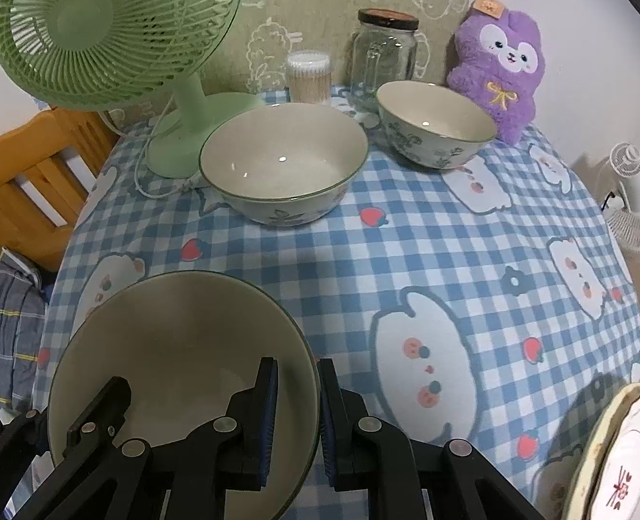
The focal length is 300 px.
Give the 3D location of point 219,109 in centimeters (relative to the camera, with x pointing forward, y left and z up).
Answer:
(32.5, 12.1, 19.4)

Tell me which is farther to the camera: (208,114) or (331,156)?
(208,114)

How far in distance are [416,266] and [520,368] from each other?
12.2 cm

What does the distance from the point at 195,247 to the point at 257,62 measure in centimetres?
29.6

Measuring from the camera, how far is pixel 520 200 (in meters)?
0.282

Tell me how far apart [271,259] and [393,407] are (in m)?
0.144

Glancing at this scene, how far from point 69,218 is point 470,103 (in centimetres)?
74.6

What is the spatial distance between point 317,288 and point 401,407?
10.6 centimetres

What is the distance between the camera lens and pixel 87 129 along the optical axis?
0.319 metres

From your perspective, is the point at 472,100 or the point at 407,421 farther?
the point at 472,100

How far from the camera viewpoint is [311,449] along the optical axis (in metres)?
0.085

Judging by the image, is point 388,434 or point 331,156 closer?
point 388,434

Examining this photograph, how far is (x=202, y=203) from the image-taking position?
0.876 feet

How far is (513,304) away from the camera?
214mm

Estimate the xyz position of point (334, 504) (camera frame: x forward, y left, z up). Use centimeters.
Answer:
(13.8, -1.3, -15.1)

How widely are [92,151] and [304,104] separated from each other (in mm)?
374

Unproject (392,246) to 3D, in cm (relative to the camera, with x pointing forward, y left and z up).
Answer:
(24.2, -6.0, 1.2)

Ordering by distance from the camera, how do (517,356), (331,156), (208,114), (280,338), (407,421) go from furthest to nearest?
(208,114)
(331,156)
(517,356)
(407,421)
(280,338)

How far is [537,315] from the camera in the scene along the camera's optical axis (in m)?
0.208

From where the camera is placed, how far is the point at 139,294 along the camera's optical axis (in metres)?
0.128

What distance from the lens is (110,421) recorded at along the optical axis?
0.095 m

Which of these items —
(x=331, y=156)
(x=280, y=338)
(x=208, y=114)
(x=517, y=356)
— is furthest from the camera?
(x=208, y=114)

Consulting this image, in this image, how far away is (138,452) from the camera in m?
0.055
